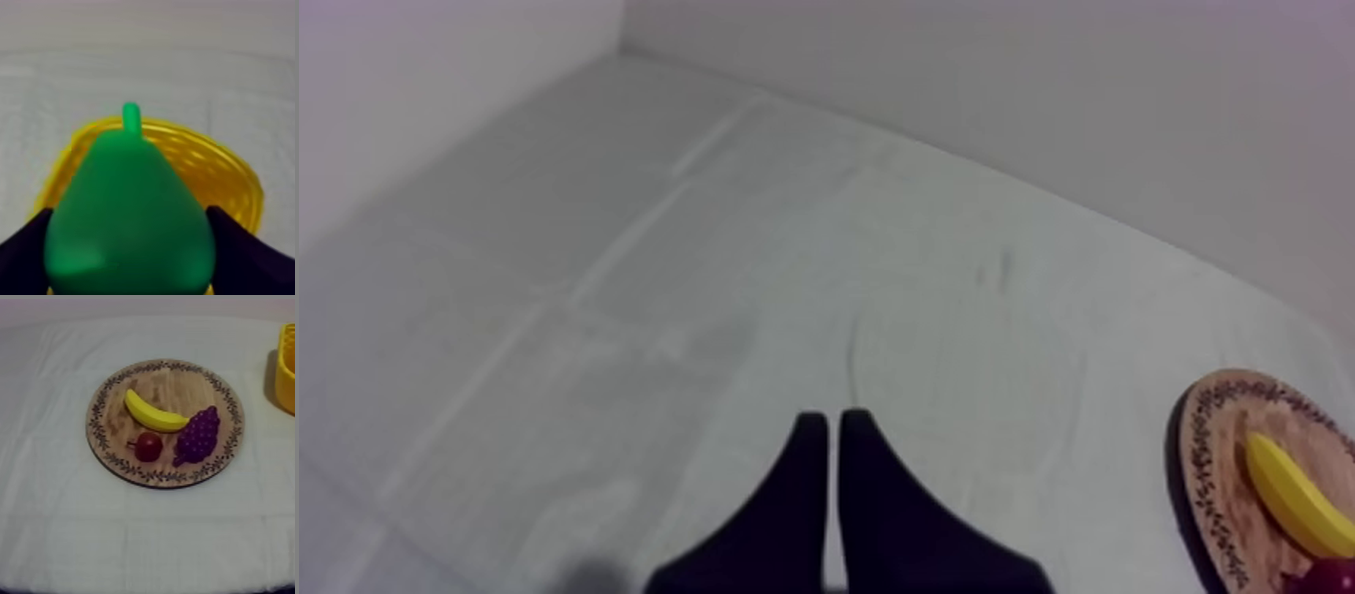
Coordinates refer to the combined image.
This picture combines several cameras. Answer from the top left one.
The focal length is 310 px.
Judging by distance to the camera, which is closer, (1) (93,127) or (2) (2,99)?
(1) (93,127)

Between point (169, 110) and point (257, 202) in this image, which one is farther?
point (169, 110)

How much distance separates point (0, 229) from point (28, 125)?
5.23 inches

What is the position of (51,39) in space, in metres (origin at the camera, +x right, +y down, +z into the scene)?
(-0.132, -0.151, 0.389)

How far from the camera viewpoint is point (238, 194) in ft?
0.882

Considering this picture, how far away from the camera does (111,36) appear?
39.2cm

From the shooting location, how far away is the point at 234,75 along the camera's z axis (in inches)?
15.74

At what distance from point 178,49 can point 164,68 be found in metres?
0.040

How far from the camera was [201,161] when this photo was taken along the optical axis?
29.0cm

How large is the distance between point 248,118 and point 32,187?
0.922 feet

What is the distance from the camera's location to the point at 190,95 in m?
0.385

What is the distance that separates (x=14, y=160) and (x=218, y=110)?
261 millimetres

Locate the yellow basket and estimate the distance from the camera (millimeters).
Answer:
(226, 176), 273 millimeters

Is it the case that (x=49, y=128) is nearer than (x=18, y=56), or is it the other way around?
(x=49, y=128)

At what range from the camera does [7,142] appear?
1.150ft

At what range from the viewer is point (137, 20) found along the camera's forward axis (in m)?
0.371

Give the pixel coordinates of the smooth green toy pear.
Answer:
(125, 196)

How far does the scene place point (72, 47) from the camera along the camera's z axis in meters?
0.401

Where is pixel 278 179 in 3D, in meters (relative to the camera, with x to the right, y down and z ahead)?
(0.162, 0.039, 0.354)
